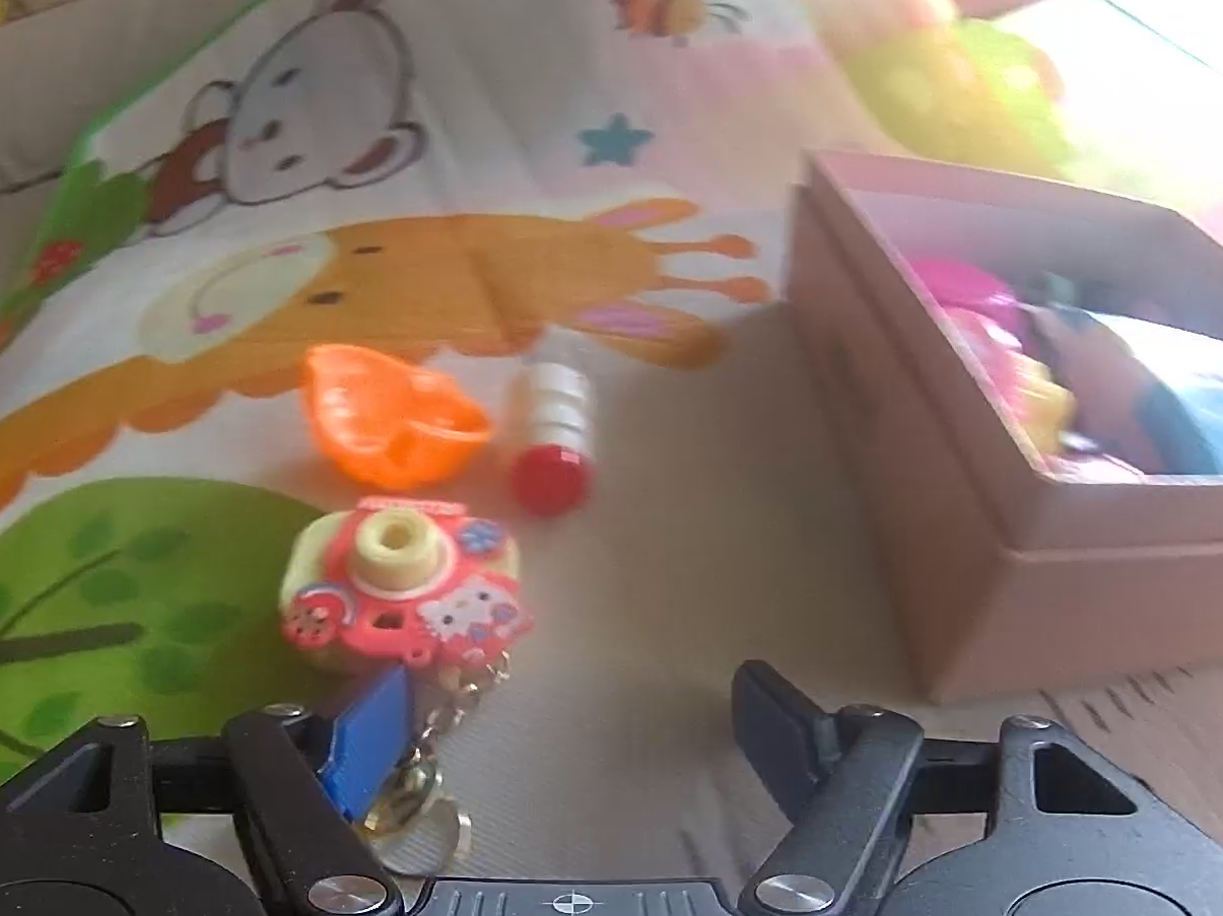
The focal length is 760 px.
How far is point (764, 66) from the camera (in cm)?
41.4
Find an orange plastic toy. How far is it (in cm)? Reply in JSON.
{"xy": [401, 427], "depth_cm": 21.3}
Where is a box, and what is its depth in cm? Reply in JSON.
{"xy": [1026, 578], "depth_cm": 13.1}
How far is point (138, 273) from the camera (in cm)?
39.7
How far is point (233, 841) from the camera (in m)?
0.130
